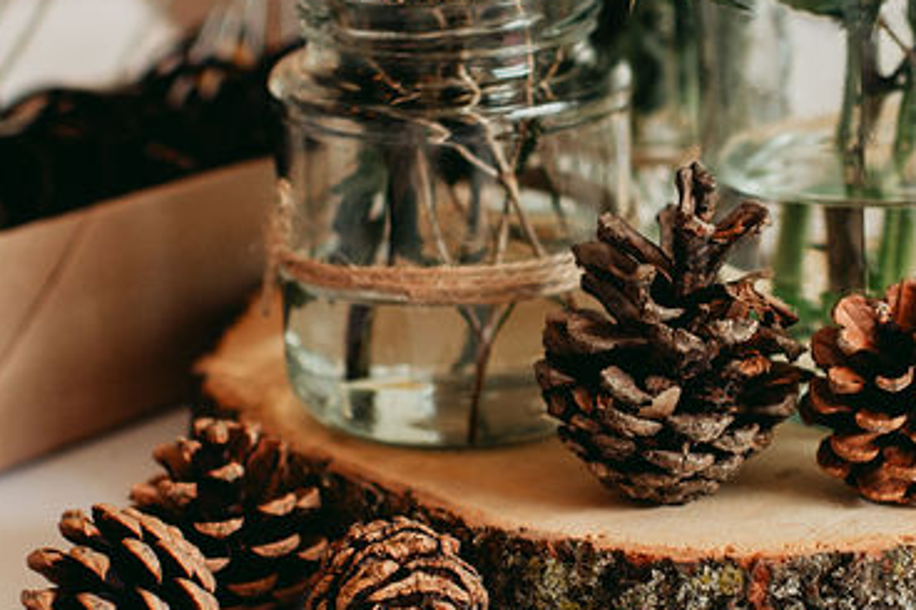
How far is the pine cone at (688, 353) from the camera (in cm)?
57.2
